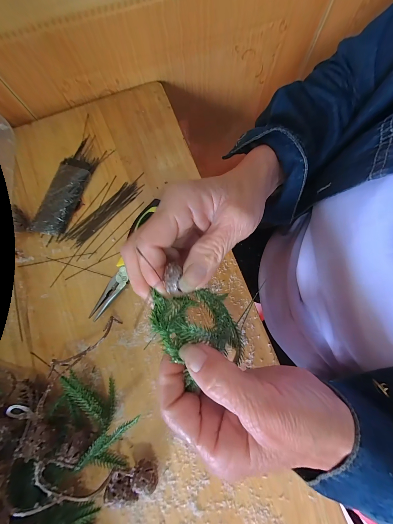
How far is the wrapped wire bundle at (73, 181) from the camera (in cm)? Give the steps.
Endpoints: (92, 139), (40, 233)
Actual size ≈ 14.3 cm
Size in the image = √((92 - 40)² + (233 - 139)²) = 107 px
Focal length ≈ 210 px
Depth = focal length × actual size / size in the image = 210 × 14.3 / 107 = 28.1 cm
